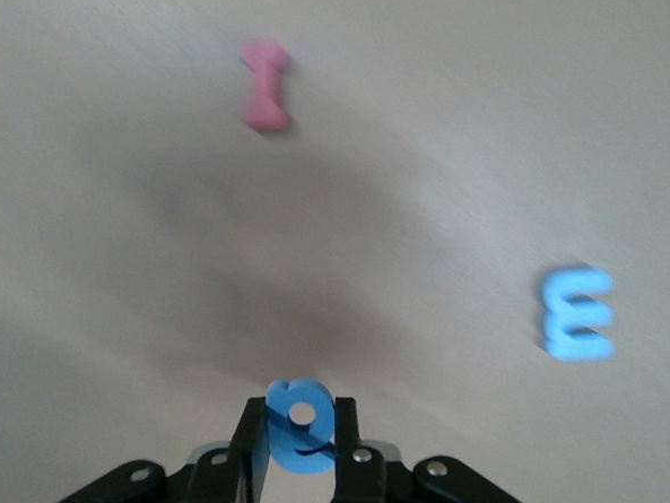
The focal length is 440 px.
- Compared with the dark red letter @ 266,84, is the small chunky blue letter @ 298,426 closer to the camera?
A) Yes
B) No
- A
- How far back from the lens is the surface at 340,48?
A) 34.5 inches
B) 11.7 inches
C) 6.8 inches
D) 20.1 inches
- C
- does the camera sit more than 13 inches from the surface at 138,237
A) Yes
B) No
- B
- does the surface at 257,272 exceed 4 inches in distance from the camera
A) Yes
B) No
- A
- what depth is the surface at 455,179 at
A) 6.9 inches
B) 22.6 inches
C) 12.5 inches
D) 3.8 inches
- A
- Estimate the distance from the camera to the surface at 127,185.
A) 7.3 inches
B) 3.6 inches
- A
